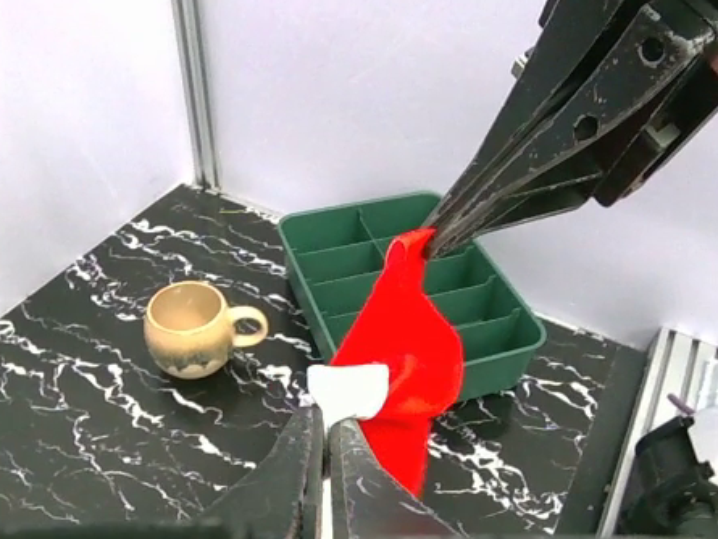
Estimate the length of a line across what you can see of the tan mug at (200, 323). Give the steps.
Physical span ≈ 10.7 cm
Opposite edges: (174, 285), (225, 361)
Span in the image = √((225 - 174)² + (361 - 285)²) = 92 px
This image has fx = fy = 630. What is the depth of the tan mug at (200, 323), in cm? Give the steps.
Distance from the camera = focal length · physical span / span in the image = 630 · 10.7 / 92 = 73.3 cm
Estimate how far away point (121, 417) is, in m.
0.700
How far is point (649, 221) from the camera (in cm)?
74.6
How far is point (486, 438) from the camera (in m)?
0.700
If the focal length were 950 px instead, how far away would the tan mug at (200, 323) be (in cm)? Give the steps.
Distance from the camera = focal length · physical span / span in the image = 950 · 10.7 / 92 = 110.5 cm
